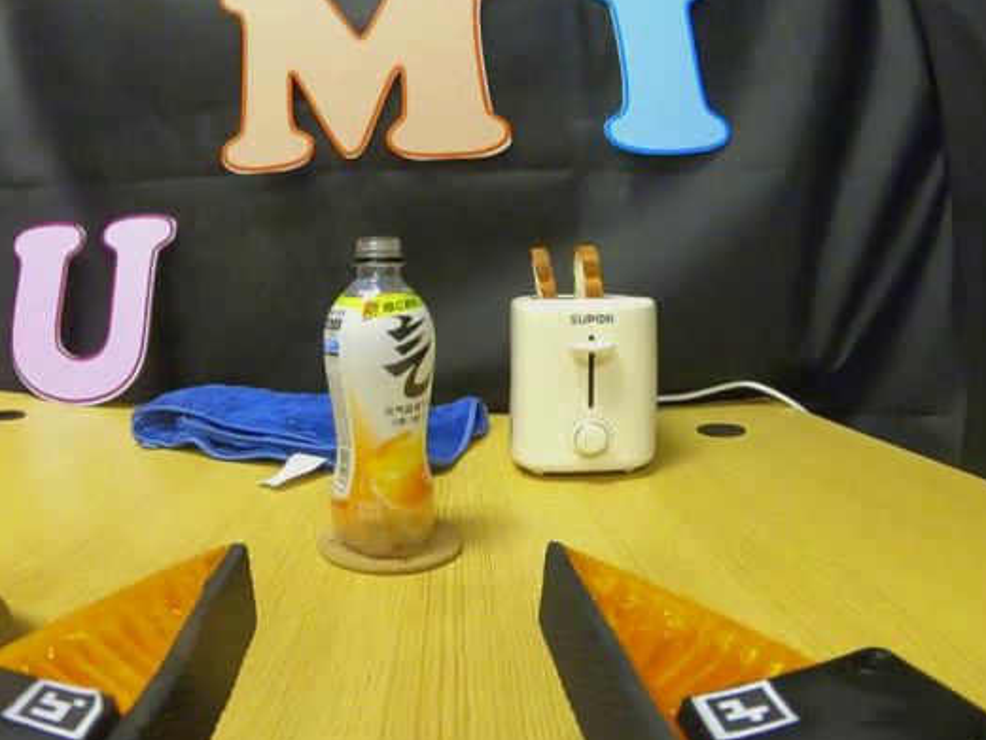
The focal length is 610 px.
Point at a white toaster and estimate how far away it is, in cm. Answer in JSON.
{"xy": [585, 379], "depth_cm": 48.3}
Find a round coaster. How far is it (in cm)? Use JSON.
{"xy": [390, 553], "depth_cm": 35.9}
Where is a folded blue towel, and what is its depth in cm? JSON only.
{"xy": [254, 421], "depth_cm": 60.2}
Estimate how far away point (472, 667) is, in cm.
23.9
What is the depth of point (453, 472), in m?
0.542
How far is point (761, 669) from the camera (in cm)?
8.0
